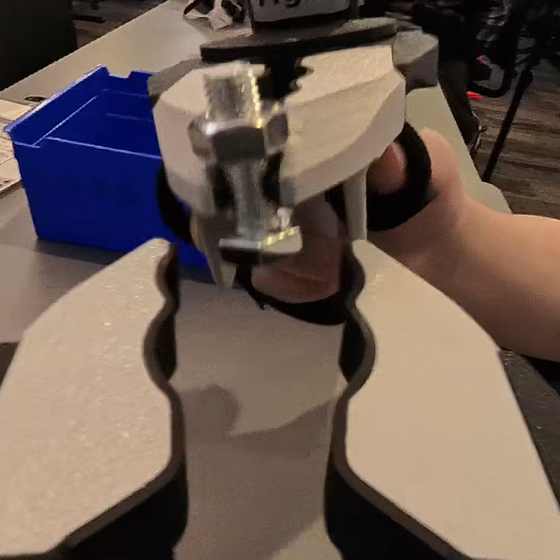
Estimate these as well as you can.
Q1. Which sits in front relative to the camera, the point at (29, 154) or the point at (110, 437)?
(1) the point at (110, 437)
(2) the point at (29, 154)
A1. 1

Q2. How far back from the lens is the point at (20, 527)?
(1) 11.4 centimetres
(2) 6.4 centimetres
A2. 2

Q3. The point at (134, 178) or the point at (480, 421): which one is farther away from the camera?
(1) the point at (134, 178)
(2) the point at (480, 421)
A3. 1

